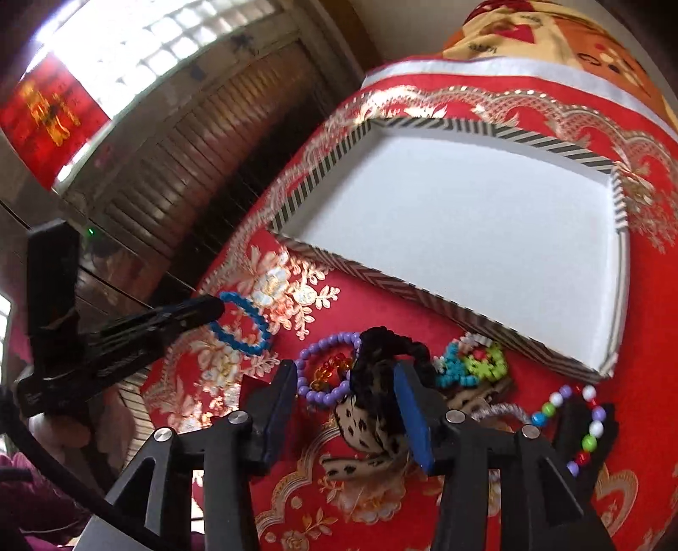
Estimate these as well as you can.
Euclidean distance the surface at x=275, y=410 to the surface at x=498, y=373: 13.1 cm.
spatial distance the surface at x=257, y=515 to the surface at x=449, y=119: 46.7 cm.
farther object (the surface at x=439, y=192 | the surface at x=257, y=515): The surface at x=439, y=192.
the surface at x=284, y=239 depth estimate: 26.0 cm.
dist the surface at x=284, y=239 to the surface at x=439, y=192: 16.7 cm.
